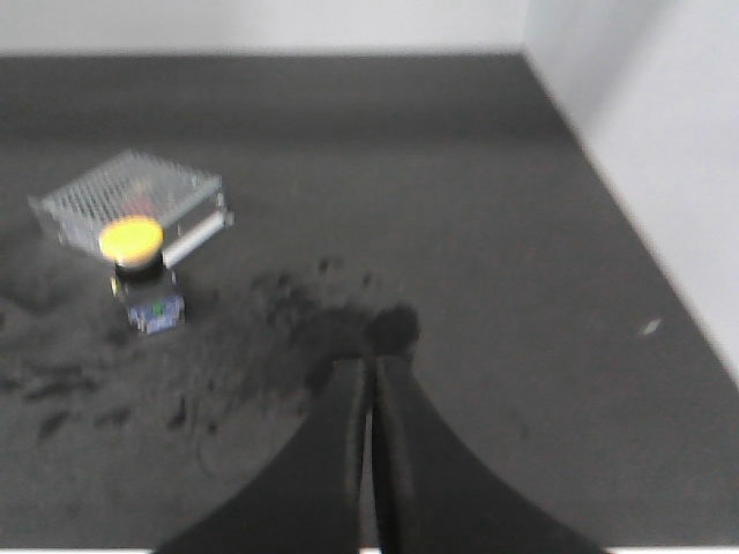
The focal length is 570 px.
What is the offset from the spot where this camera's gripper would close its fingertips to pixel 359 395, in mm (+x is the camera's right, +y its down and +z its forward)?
(-2, -7, -22)

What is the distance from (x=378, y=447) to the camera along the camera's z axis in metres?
0.104

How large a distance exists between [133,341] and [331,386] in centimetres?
34.0

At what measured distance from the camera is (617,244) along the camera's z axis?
1.575ft

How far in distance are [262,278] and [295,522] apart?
39.4 cm

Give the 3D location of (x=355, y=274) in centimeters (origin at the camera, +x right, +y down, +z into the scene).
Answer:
(-1.1, 1.2, 45.4)

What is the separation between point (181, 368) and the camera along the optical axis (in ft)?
1.252

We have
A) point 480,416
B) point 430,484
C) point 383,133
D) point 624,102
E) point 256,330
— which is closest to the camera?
point 430,484

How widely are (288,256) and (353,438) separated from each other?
0.392 meters

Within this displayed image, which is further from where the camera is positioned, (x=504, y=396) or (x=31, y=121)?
(x=31, y=121)

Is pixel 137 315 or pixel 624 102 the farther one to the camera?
pixel 624 102

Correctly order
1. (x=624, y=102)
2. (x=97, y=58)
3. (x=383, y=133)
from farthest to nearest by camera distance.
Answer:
(x=97, y=58), (x=383, y=133), (x=624, y=102)

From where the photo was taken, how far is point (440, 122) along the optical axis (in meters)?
0.660

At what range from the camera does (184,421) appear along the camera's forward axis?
0.350m

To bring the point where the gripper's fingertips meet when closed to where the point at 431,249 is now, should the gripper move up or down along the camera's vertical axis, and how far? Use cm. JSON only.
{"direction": "up", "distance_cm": 3.8}

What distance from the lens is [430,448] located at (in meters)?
0.082

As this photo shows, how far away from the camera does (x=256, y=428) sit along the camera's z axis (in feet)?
1.133

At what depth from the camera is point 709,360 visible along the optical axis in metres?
0.382

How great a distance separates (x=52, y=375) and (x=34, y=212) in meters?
0.212

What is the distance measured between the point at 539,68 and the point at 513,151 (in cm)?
24.4

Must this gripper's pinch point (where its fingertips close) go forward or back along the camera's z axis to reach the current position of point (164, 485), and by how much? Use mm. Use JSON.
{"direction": "forward", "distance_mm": 198}

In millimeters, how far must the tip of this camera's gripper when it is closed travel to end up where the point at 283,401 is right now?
253

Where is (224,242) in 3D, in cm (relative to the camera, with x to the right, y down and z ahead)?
(-12.3, -1.4, 48.7)

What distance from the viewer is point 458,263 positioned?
463 millimetres

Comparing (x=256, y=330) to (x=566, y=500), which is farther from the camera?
(x=256, y=330)

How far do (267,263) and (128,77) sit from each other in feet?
1.512

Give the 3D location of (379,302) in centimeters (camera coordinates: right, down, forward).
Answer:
(0.8, 3.3, 42.9)
